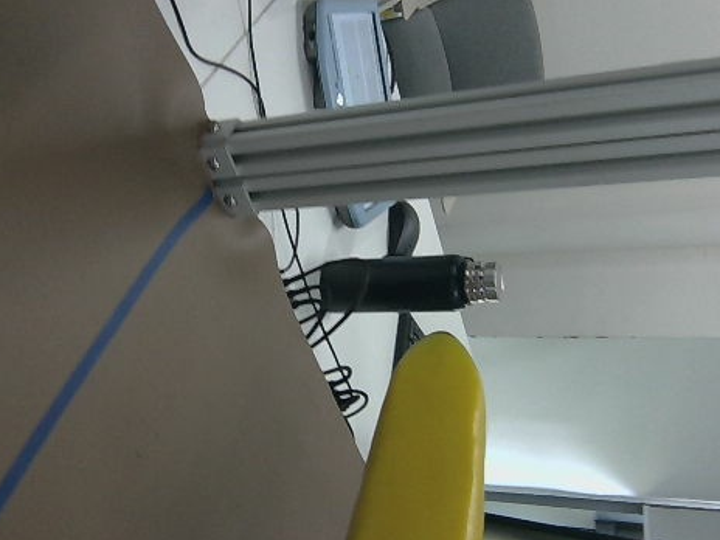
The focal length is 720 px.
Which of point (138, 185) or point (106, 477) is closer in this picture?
point (106, 477)

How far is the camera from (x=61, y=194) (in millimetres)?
398

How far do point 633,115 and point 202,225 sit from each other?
29.6cm

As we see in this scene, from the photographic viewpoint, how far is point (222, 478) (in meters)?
0.538

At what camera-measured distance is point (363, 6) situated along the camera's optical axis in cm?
104.9

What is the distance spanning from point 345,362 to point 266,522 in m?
0.427

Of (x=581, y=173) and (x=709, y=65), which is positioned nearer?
(x=709, y=65)

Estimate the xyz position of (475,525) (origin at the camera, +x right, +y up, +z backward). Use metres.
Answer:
(0.032, -0.072, -0.204)

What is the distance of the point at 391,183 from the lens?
493mm

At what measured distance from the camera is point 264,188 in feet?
1.722

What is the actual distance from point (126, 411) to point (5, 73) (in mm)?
210

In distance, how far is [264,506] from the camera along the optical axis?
0.593 m

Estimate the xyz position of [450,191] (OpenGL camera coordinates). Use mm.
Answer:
(60, 52, -484)

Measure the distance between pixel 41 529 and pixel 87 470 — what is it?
42mm

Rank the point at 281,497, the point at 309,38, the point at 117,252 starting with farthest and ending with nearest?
1. the point at 309,38
2. the point at 281,497
3. the point at 117,252

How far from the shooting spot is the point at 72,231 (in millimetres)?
406

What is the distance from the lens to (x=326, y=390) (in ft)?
2.333

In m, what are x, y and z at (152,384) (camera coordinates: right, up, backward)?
(-0.136, -0.075, -0.468)

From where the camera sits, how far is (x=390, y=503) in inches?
8.07

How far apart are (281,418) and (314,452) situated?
2.98 inches

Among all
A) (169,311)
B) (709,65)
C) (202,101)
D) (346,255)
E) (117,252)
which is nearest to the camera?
(709,65)

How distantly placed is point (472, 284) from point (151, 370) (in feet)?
1.672
